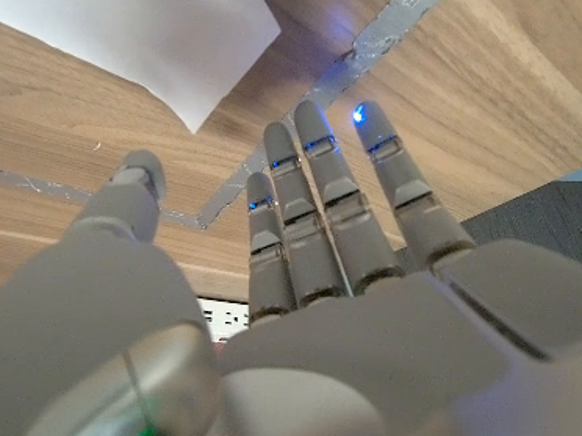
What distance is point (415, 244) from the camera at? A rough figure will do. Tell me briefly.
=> Approximately 11 centimetres.
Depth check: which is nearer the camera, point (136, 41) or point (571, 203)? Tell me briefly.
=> Point (136, 41), by the look of it.
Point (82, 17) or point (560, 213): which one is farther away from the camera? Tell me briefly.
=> Farther: point (560, 213)
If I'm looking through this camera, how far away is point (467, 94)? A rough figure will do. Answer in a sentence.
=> The camera is 21 centimetres from point (467, 94).
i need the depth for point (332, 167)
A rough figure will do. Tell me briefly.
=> Somewhere near 13 centimetres.
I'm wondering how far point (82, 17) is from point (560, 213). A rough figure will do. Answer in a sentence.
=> The distance is about 169 centimetres.
